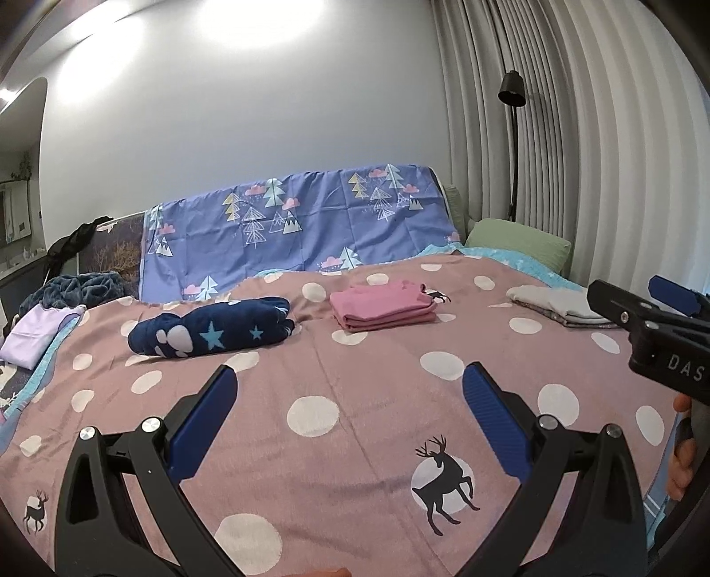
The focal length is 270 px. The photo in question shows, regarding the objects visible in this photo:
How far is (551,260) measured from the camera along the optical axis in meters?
0.839

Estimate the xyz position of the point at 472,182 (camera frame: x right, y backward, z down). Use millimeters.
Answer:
(714, -1430, -632)

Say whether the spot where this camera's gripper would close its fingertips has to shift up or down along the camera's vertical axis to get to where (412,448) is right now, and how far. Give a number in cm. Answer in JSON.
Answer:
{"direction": "down", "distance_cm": 13.9}

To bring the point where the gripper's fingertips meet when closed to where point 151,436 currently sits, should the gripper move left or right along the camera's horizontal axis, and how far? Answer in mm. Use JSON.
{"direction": "left", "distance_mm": 59}

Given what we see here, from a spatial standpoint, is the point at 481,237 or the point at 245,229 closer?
the point at 245,229

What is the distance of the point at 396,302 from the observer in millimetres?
593

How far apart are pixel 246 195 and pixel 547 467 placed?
1.262m

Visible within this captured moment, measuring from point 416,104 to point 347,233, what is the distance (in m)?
0.996

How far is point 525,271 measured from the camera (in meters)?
0.806

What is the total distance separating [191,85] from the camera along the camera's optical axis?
3.144ft

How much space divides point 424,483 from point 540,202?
124.9 centimetres

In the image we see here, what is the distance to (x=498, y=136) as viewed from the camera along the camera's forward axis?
3.738ft

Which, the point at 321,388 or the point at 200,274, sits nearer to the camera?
the point at 321,388

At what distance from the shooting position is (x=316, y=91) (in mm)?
1188

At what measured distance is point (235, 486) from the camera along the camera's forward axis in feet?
0.698

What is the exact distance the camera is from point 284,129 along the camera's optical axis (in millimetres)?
1203

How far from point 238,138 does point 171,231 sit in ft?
1.857

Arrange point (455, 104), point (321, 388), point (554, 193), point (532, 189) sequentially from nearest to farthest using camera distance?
point (321, 388) → point (554, 193) → point (532, 189) → point (455, 104)

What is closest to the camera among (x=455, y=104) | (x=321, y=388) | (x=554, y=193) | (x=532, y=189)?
(x=321, y=388)

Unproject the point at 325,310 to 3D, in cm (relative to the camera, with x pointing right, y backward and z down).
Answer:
(-7.3, -71.9, 5.8)

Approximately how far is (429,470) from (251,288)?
0.715 m

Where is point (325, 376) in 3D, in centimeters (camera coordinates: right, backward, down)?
(-4.1, -38.8, 13.0)

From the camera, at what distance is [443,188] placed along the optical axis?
1.342 meters

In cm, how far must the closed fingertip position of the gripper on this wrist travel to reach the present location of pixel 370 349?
31.1

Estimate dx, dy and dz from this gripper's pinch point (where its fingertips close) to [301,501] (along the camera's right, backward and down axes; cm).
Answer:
(-4.9, -7.1, 17.2)

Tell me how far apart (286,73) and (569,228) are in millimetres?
1588

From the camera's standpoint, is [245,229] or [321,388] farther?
[245,229]
